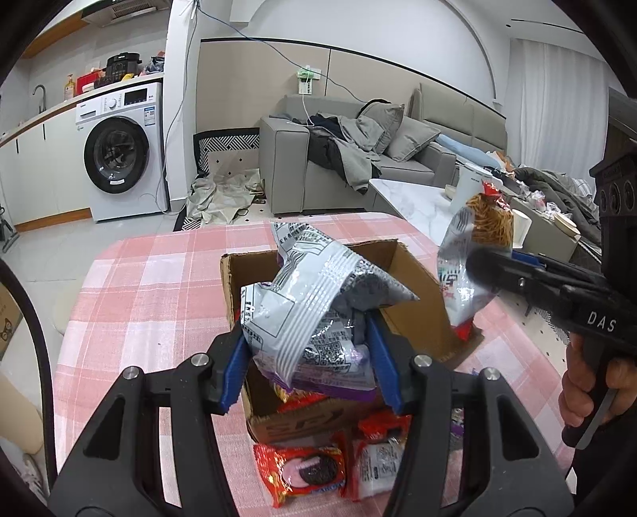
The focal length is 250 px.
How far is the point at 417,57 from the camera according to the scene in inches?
75.94

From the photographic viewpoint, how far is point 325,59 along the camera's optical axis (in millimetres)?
1812

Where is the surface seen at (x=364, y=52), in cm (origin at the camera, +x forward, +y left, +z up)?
(183.7, -53.1, 200.6)

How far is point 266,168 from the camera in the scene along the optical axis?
1.834 metres

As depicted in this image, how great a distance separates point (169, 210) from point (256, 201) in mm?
730

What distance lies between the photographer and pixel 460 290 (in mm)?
150

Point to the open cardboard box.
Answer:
[419, 305]

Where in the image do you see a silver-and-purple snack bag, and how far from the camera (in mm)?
[307, 302], 97 mm

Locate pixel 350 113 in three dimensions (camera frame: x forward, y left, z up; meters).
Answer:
(2.050, -0.374, 1.300)

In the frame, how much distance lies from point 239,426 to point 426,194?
4.658ft

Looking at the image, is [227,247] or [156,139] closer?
[227,247]

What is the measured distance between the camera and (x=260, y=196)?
2.009 metres

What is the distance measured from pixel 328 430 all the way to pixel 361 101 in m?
2.585

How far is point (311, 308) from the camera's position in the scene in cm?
9.6

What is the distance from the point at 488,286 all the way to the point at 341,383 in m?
0.121

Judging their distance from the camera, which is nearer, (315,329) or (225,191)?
(315,329)

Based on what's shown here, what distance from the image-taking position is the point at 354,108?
6.672 ft

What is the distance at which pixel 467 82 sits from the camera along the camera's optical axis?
7.140 feet

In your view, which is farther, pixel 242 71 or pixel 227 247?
pixel 242 71
